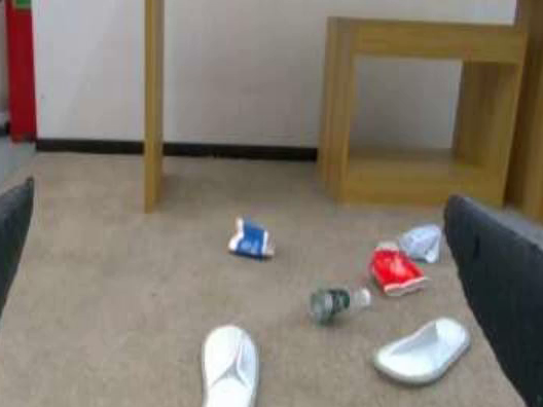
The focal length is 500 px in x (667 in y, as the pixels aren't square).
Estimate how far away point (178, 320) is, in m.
1.10
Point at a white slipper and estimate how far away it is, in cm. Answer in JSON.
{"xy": [230, 361], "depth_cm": 93.2}
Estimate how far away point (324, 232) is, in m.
1.54
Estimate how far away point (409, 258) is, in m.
1.37
